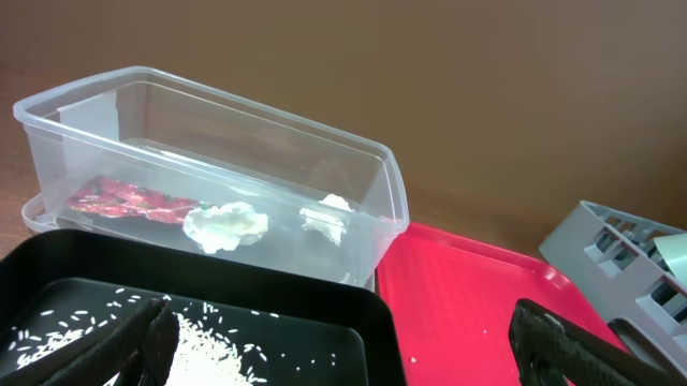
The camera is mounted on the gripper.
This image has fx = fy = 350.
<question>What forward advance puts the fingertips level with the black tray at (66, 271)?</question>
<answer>About 0.135 m.</answer>
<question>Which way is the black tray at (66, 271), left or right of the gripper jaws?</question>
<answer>Left.</answer>
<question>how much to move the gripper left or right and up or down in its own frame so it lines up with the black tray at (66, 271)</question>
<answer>Left by 0.208 m and down by 0.093 m.</answer>
